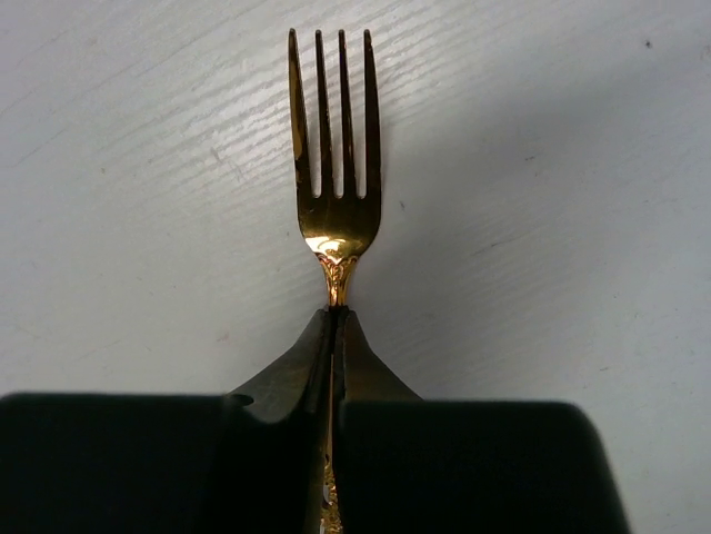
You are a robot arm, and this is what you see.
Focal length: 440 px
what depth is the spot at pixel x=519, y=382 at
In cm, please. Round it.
Estimated at 15 centimetres.

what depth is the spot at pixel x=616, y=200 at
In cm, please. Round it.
Estimated at 13 centimetres.

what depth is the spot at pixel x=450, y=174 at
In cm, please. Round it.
Estimated at 13 centimetres.

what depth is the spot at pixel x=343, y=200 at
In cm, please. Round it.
Estimated at 13 centimetres.

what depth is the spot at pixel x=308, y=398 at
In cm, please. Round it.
Estimated at 8 centimetres.

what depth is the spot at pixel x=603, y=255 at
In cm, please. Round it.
Estimated at 14 centimetres.

